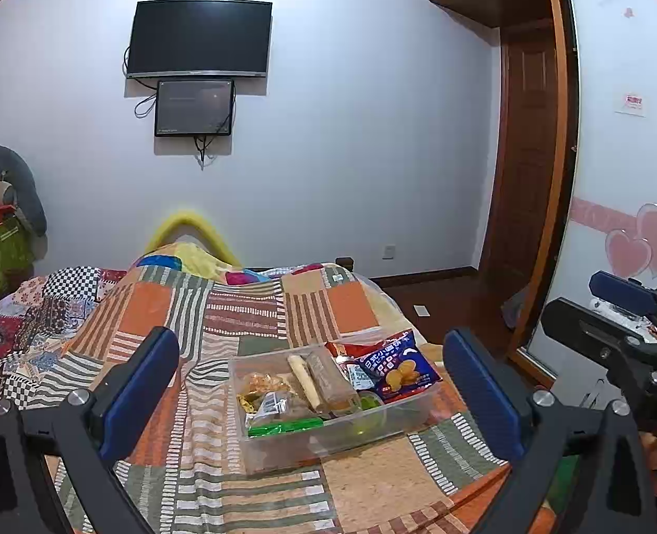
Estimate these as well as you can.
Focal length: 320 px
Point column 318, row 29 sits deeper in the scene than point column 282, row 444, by 108.1 cm.
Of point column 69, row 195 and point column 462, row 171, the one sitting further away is point column 462, row 171.
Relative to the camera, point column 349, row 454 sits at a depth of 35.7 cm.
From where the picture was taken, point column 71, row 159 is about 119.3 cm away.
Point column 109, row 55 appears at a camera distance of 106.7 cm.
